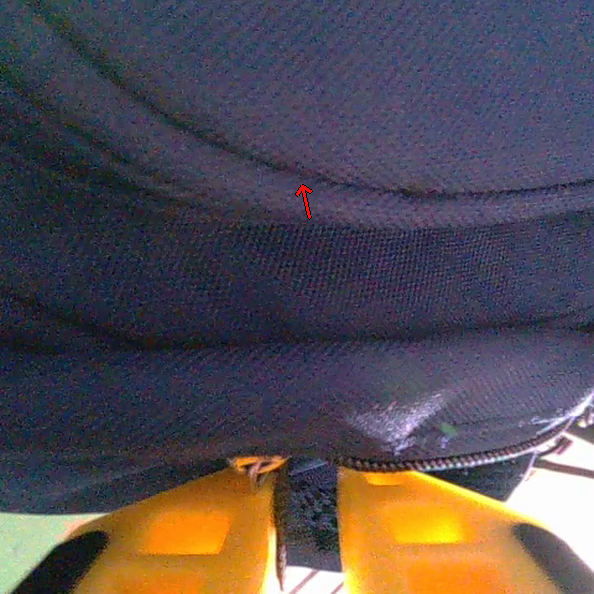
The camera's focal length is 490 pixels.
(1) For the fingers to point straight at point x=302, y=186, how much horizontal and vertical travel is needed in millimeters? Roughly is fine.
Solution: Left by 2 mm, then up by 58 mm.
